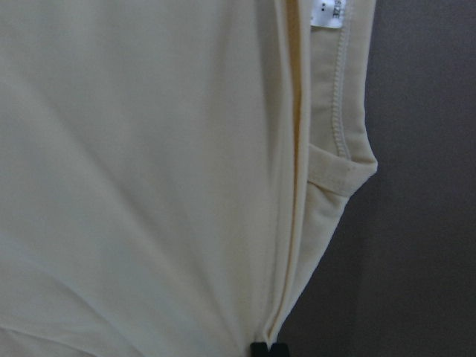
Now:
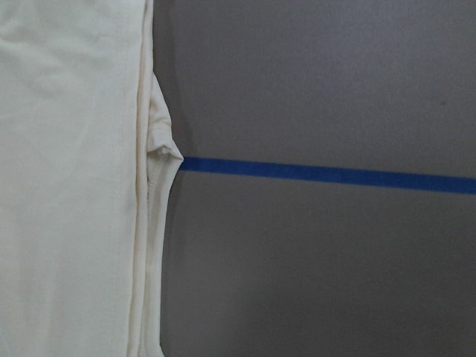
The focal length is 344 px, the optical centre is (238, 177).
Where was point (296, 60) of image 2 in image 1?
out of view
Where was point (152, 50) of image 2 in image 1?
out of view
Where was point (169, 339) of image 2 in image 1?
[376, 107]
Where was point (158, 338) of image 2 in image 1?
[362, 103]
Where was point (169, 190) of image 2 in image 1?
out of view
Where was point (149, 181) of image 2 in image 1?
out of view
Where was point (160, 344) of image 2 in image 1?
[363, 112]
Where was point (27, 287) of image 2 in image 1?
[189, 26]
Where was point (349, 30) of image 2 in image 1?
out of view
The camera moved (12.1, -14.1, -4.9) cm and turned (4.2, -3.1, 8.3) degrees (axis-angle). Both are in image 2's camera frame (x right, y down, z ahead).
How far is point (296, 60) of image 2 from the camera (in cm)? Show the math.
Same point in image 1: out of view, so can't triangulate
Estimated depth: about 23.4 cm
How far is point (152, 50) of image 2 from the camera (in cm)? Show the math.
Same point in image 1: out of view, so can't triangulate
Estimated depth: about 25.0 cm
